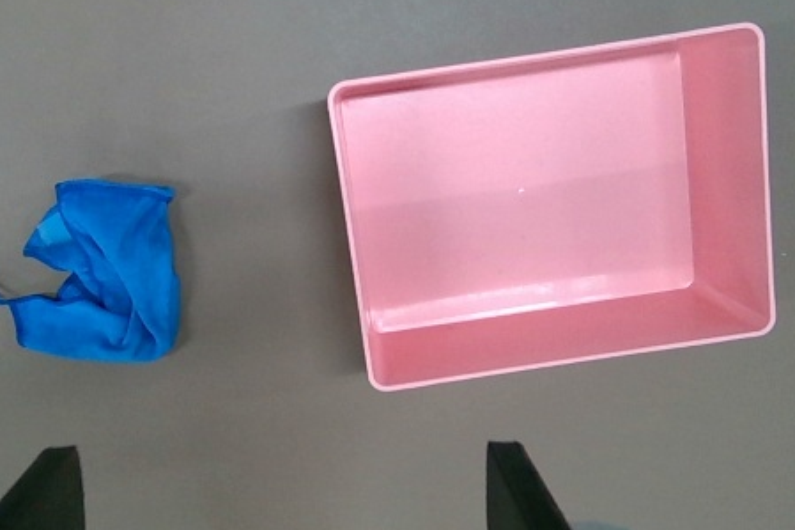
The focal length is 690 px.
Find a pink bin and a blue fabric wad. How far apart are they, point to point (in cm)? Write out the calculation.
Pink bin: pixel (556, 208), depth ≈ 61.2 cm
Blue fabric wad: pixel (115, 311), depth ≈ 61.4 cm
Difference in the image plane ≈ 40.5 cm
Depth difference = 61.4 − 61.2 = 0.2 cm
Distance = √(difference in the image plane² + depth difference²) = √(40.5² + 0.2²) = 40.5 cm
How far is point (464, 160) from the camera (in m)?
0.60
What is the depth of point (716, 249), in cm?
58.5
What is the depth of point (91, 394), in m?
0.65
